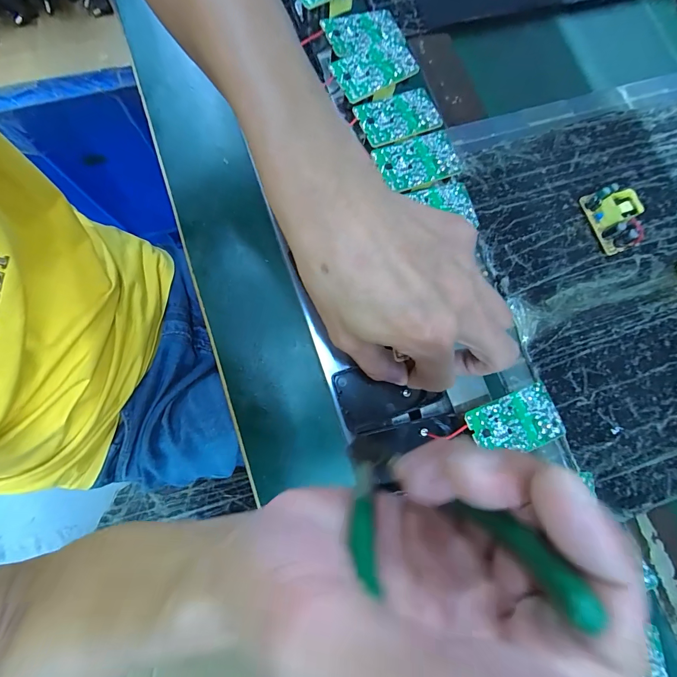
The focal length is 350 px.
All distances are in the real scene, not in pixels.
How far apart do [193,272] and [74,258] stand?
12.3 centimetres

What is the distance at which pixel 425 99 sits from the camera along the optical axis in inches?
10.70

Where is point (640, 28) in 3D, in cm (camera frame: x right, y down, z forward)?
(35.6, -36.6, 40.7)

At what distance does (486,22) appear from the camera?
394 mm

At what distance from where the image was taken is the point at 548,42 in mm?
396

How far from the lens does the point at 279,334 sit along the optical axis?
32.6 centimetres

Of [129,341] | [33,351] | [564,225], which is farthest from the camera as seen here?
[129,341]

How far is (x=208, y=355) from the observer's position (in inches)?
17.31

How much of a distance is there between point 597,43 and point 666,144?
0.149 m

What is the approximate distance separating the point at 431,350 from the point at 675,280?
33.5 centimetres

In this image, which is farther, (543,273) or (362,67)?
(543,273)

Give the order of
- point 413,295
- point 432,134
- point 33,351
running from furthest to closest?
point 33,351
point 432,134
point 413,295

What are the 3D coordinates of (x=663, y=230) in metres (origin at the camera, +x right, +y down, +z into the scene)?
(0.326, -0.108, 0.346)

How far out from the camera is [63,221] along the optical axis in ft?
1.079

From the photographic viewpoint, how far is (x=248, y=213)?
346 millimetres

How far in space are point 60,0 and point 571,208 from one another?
1.977 feet

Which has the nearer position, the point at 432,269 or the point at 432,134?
the point at 432,269

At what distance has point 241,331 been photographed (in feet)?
1.052

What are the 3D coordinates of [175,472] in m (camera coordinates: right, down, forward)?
(-0.190, 0.157, 0.403)

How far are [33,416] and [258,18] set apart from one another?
0.363m

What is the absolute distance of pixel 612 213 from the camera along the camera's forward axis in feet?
1.082

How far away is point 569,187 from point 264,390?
362mm

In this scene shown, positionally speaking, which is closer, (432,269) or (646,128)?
(432,269)
